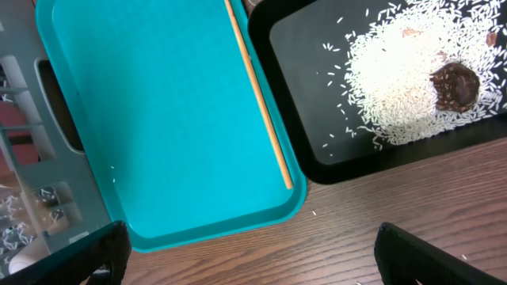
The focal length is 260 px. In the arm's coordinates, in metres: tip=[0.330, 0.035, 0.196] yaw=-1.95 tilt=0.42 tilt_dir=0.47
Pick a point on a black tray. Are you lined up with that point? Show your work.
Black tray: pixel (298, 36)
Spot straight below the gripper: (310, 146)
Gap right in the picture: about -0.017 m
Gap up in the picture: about 0.117 m
Picture right, in the arm's axes = (cos(yaw), sin(yaw)) = (cos(-1.95), sin(-1.95)) = (-0.370, -0.929)
Picture up, in the arm's axes = (-sin(yaw), cos(yaw)) = (0.929, -0.370)
Move = gap right * picture right + gap up * picture up = -0.017 * (-0.370, -0.929) + 0.117 * (0.929, -0.370) = (0.115, -0.027) m
Goal = tip + move = (0.330, 0.035) + (0.115, -0.027) = (0.445, 0.008) m
Distance to move = sqrt(0.115^2 + (-0.027)^2) = 0.118 m
Lined up (within 0.02 m)? 0.118 >= 0.02, so no
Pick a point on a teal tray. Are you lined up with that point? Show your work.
Teal tray: pixel (145, 56)
Spot straight below the gripper: (310, 146)
Gap right in the picture: about -0.220 m
Gap up in the picture: about 0.106 m
Picture right, in the arm's axes = (cos(yaw), sin(yaw)) = (cos(-1.95), sin(-1.95)) = (-0.370, -0.929)
Picture up, in the arm's axes = (-sin(yaw), cos(yaw)) = (0.929, -0.370)
Move = gap right * picture right + gap up * picture up = -0.220 * (-0.370, -0.929) + 0.106 * (0.929, -0.370) = (0.180, 0.165) m
Goal = tip + move = (0.330, 0.035) + (0.180, 0.165) = (0.510, 0.200) m
Distance to move = sqrt(0.180^2 + 0.165^2) = 0.244 m
Lined up (within 0.02 m)? 0.244 >= 0.02, so no
